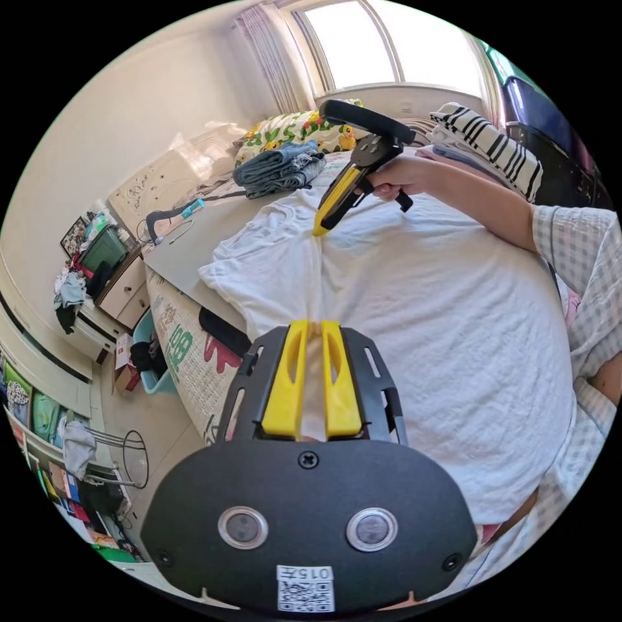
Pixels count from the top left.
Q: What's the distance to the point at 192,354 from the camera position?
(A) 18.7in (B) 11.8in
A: B
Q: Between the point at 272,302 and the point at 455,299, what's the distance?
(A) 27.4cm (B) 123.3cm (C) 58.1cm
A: A
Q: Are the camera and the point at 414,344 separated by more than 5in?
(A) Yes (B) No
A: A
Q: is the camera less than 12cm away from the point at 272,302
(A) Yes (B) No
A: B
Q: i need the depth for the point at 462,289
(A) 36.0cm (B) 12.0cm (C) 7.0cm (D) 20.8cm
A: D
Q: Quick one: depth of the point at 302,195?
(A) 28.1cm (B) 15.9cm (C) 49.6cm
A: C
